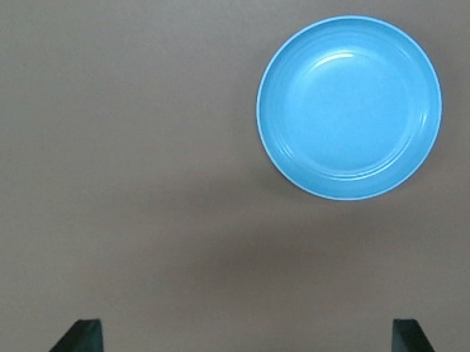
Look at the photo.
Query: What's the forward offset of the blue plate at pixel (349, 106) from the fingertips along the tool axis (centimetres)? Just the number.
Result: 38.3
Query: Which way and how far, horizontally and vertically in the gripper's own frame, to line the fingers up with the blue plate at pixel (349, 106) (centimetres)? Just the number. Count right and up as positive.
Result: [8.5, 7.0]
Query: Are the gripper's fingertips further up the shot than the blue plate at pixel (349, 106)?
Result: no
